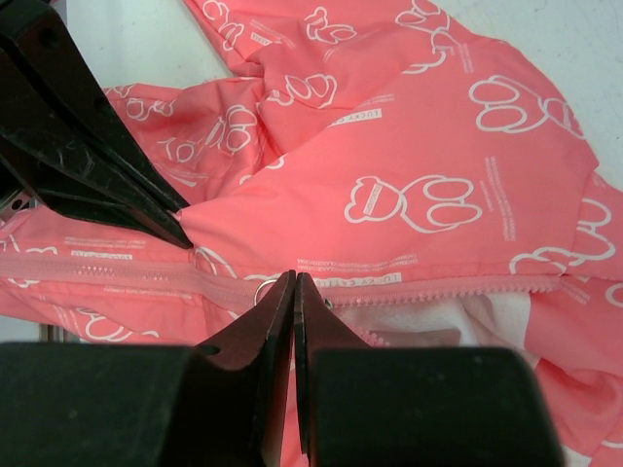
depth reading for pixel (x=145, y=326):
9 in
camera distance difference pixel (x=496, y=32) vs pixel (x=557, y=214):
4 in
pixel (x=512, y=274) z-depth:
6 in
dist pixel (x=145, y=326) to pixel (x=557, y=214):
9 in
pixel (x=39, y=26) distance from lens:
6 in
pixel (x=40, y=218)–pixel (x=142, y=17) distance:
11 in
pixel (x=40, y=218) depth from viewpoint:
10 in
